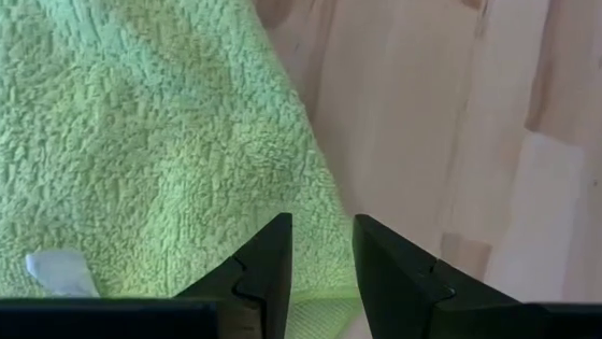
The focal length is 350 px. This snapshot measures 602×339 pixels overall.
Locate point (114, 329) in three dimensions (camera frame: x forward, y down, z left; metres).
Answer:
(0.035, 0.016, 0.019)

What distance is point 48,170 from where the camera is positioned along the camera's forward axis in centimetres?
12.4

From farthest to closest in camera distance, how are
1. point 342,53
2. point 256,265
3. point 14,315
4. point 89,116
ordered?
point 342,53
point 89,116
point 256,265
point 14,315

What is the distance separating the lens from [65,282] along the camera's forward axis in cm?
12.6

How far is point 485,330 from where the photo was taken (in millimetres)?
47

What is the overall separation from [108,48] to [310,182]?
0.305 ft

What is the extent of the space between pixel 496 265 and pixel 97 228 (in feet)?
0.62

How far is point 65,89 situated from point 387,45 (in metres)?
0.14

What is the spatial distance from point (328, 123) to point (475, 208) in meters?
0.09

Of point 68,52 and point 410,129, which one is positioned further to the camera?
point 410,129

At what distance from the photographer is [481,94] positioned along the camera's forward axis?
7.32 inches

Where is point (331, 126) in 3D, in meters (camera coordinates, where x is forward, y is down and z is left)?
(0.167, -0.020, -0.014)

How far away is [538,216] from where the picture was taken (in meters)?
0.19

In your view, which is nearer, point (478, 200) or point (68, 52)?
point (68, 52)

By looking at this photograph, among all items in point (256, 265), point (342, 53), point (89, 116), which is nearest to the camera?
point (256, 265)

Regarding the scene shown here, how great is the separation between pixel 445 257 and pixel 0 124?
19.8 cm

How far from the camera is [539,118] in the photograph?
193 mm

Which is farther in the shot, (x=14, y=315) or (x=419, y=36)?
(x=419, y=36)

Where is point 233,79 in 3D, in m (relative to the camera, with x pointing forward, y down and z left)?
(0.137, -0.035, 0.026)

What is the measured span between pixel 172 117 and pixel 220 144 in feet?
0.07

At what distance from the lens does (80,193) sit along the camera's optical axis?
0.13 metres

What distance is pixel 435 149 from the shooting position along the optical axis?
0.18 metres

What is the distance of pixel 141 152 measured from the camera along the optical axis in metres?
0.13
